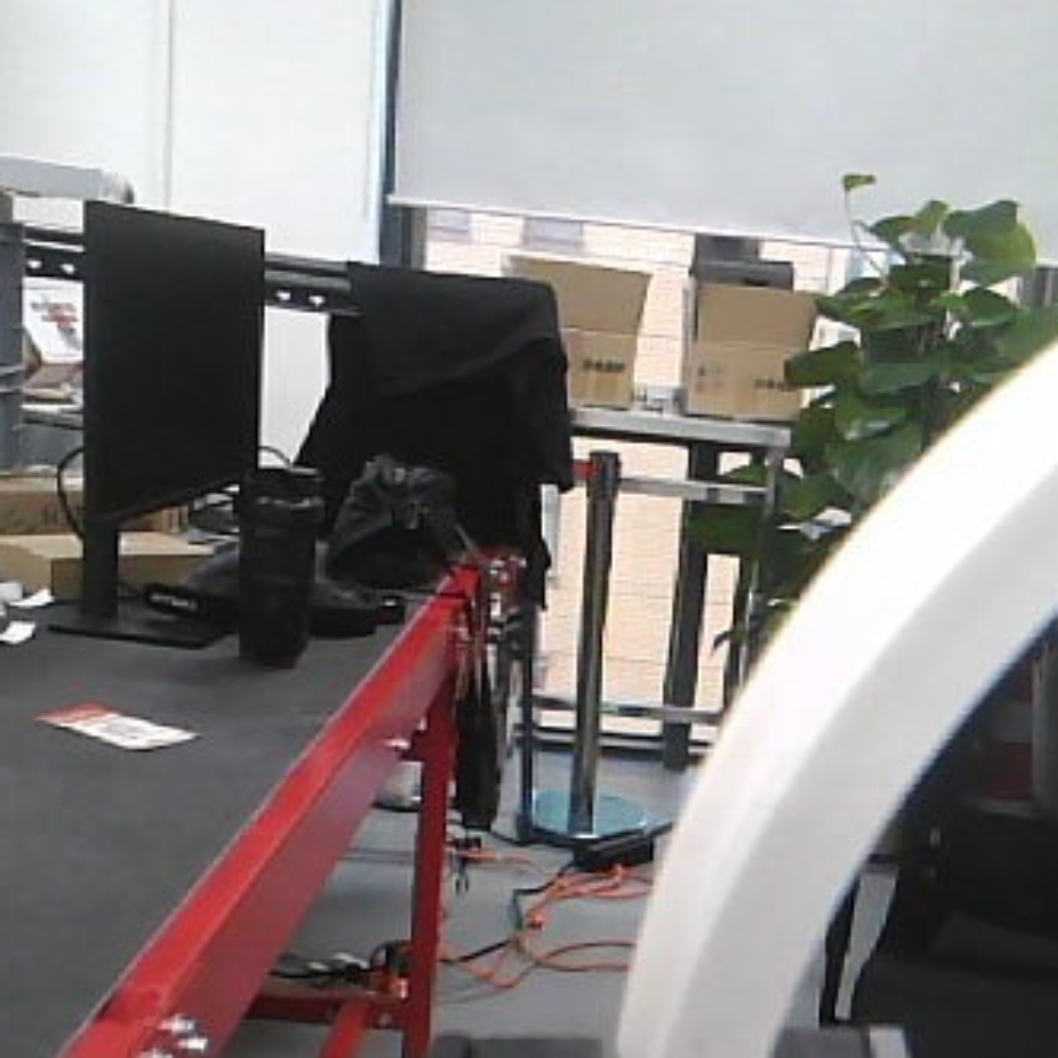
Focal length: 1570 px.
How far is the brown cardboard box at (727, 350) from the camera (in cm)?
333.2
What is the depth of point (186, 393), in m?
1.767
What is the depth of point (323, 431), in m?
2.500
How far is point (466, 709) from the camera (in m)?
2.217
